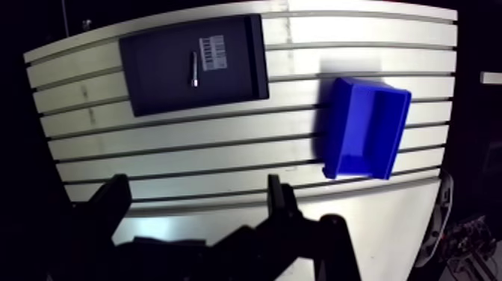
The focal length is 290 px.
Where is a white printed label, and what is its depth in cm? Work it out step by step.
Location: (213, 54)
Opposite edges: (201, 54), (225, 51)
Size in pixels = √((225 - 201)² + (54 - 51)²) = 24 px
Physical size ≈ 3.5 cm
Distance from the camera = focal length × physical size / size in pixels = 290 × 3.5 / 24 = 42.3 cm
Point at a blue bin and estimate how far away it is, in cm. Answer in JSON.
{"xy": [370, 105], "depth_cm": 45.1}
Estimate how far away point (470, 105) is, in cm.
148.2
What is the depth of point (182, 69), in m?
0.414
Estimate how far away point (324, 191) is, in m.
0.524
